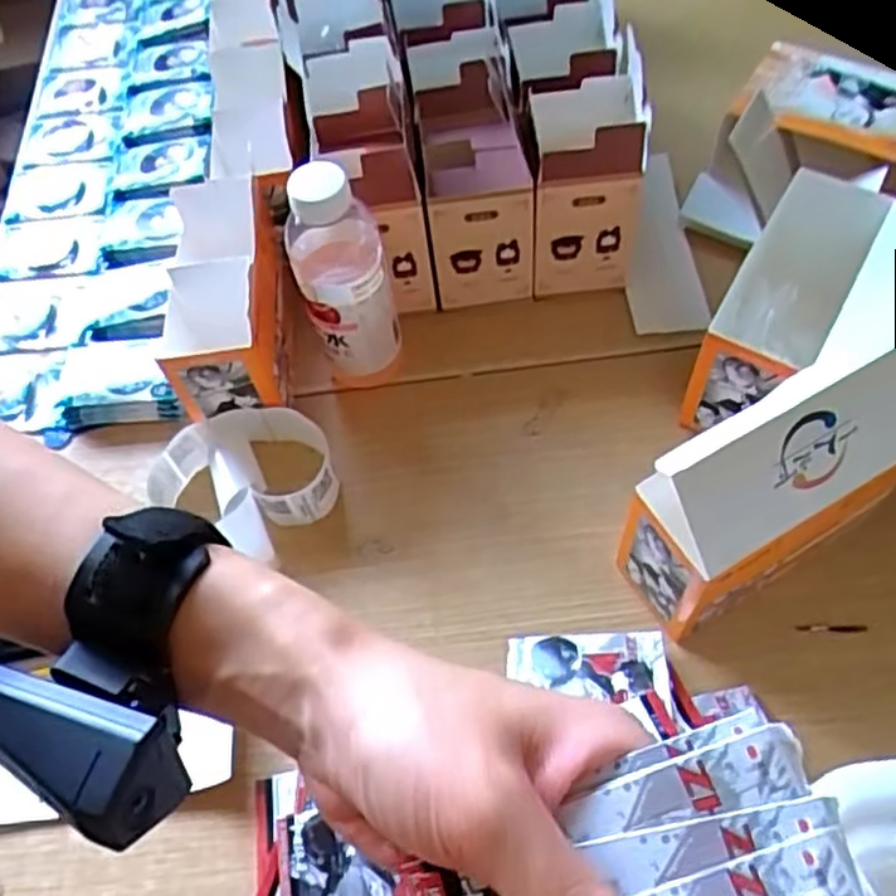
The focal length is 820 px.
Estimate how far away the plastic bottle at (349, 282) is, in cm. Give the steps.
Edges: (309, 161), (375, 375)
Actual span ≈ 16.7 cm
Span in pixels = √((375 - 309)² + (375 - 161)²) = 224 px
Depth = focal length · actual span / span in pixels = 820 · 16.7 / 224 = 61.1 cm
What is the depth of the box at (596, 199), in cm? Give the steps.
Edges: (587, 81), (590, 291)
Actual span ≈ 17.2 cm
Span in pixels = √((590 - 587)² + (291 - 81)²) = 210 px
Depth = focal length · actual span / span in pixels = 820 · 17.2 / 210 = 67.2 cm
